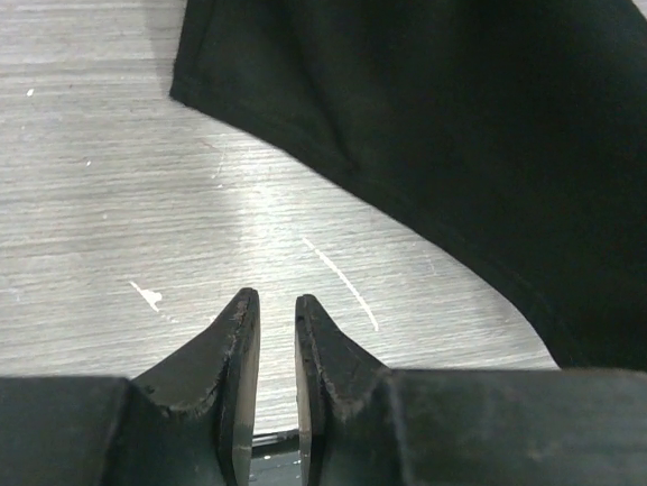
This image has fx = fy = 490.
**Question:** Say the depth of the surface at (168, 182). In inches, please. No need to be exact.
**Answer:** 11 in

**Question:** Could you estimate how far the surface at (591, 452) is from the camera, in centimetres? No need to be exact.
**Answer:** 3 cm

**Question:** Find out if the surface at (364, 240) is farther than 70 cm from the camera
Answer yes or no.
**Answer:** no

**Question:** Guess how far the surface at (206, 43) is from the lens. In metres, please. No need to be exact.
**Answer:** 0.26 m

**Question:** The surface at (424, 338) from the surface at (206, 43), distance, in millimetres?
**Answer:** 227 mm

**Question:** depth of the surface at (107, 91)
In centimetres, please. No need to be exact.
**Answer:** 25 cm

